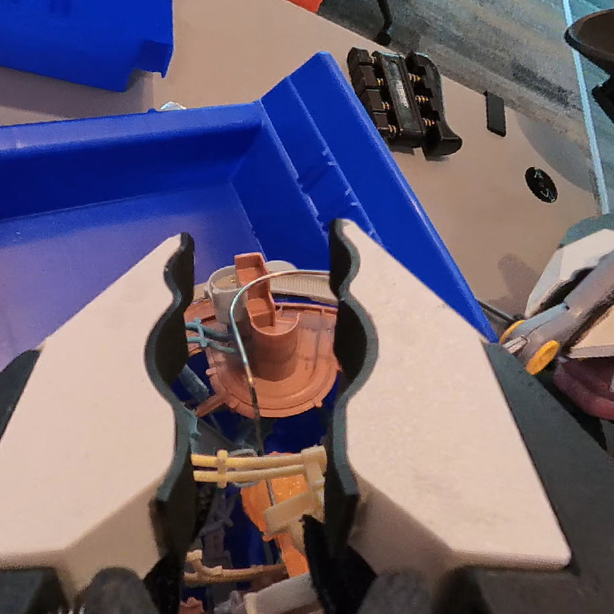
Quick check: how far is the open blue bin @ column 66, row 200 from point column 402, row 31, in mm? Roughly 2288 mm in a straight line.
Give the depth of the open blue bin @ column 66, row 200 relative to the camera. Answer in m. 0.260 m or so.
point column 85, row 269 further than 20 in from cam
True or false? False.
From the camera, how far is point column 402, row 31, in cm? 221.3 cm or so.
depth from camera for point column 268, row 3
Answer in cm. 40.3 cm.
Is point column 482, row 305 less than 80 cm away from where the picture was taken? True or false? True.
